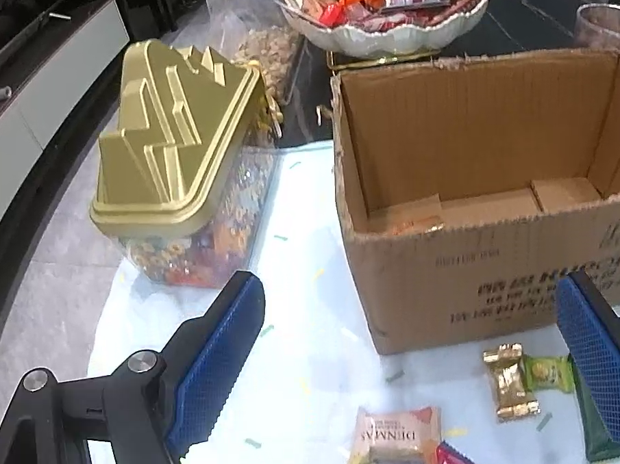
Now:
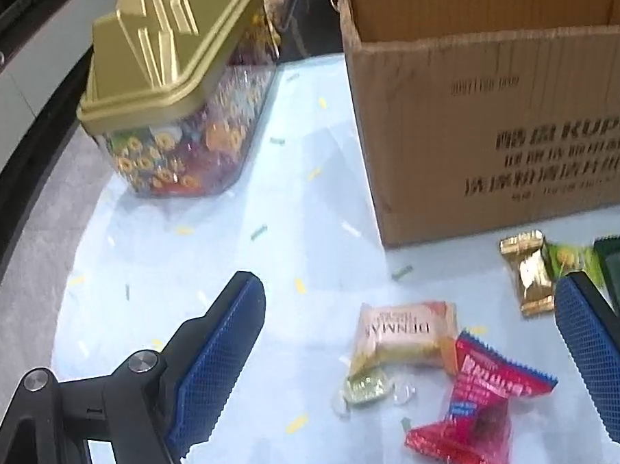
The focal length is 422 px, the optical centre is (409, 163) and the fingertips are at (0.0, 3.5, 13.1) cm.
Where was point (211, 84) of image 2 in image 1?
[217, 193]
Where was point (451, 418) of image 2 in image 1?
out of view
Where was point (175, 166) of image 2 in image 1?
[186, 264]
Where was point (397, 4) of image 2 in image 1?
[393, 123]
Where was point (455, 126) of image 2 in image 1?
[440, 284]
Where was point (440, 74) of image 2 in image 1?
[426, 254]
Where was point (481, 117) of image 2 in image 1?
[463, 278]
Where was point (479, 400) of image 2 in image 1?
out of view
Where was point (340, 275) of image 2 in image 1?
[340, 377]
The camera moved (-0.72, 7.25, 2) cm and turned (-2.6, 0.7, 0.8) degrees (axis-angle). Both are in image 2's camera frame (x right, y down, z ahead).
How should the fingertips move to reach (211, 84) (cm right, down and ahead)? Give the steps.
Same point in image 1: (217, 193)
Lens distortion: too large to triangulate
Estimated depth ≈ 27.8 cm
Right of the camera ≈ -14.3 cm
Down from the camera ≈ -5.7 cm
From the fingertips = (right, down, depth) - fingertips = (-14.3, -5.7, 27.8) - (0.0, 3.5, 13.1) = (-14.3, -9.2, 14.7) cm
Would the fingertips close on that exact spot? no
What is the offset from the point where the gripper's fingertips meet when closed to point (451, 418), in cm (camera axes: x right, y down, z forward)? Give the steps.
Same point in image 1: out of view, so can't triangulate
Estimated depth ≈ 17.4 cm
Right of the camera ≈ 2.0 cm
Down from the camera ≈ 12.2 cm
From the fingertips = (right, down, depth) - fingertips = (2.0, 12.2, 17.4) - (0.0, 3.5, 13.1) = (2.0, 8.7, 4.3) cm
Would the fingertips close on that exact spot? no
